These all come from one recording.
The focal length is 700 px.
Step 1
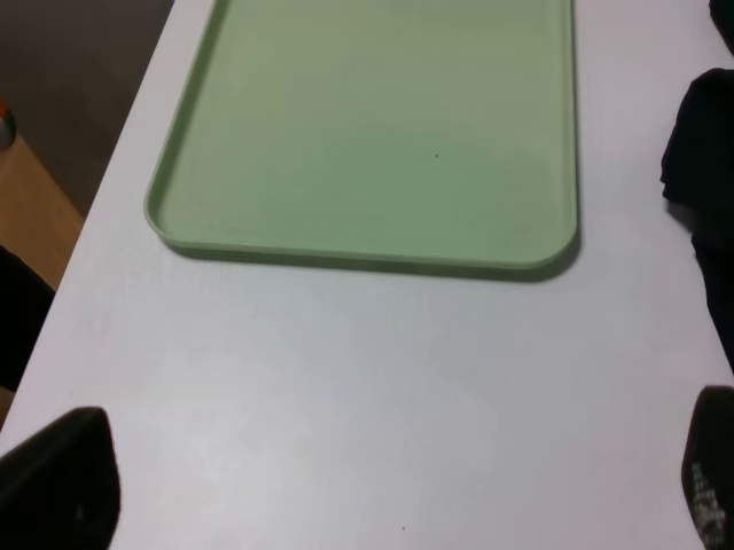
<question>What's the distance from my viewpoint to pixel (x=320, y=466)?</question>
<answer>34.5cm.</answer>
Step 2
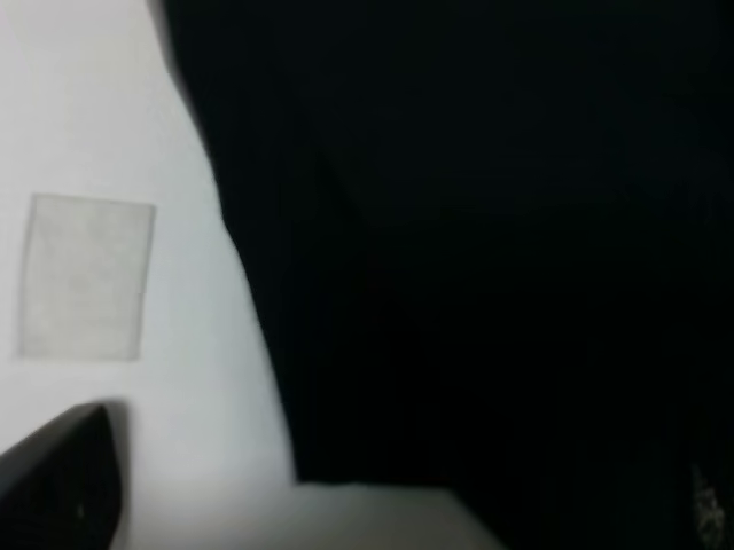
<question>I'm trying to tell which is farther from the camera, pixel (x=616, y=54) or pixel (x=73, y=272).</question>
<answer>Pixel (x=616, y=54).</answer>
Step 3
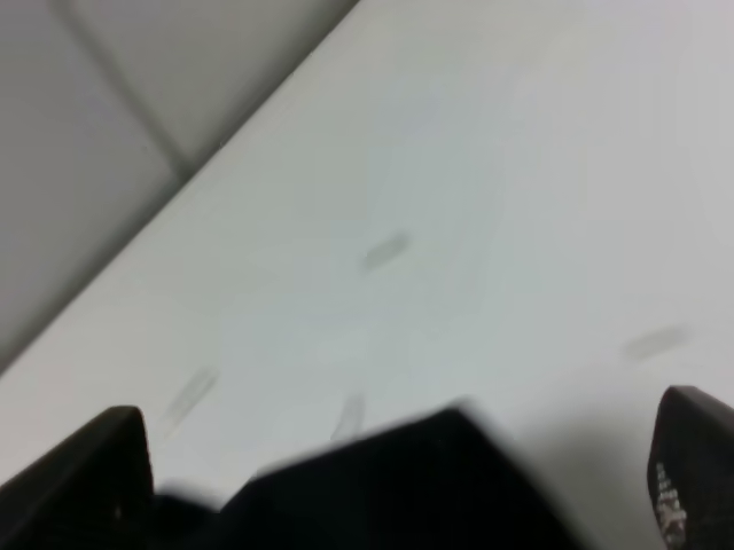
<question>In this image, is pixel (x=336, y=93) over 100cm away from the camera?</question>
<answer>Nope.</answer>
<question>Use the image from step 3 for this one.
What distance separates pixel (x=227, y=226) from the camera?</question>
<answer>52.3cm.</answer>
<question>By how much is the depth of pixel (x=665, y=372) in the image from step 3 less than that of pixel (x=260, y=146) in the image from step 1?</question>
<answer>15.2cm.</answer>
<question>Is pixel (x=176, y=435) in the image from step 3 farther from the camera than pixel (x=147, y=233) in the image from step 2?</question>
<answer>Yep.</answer>
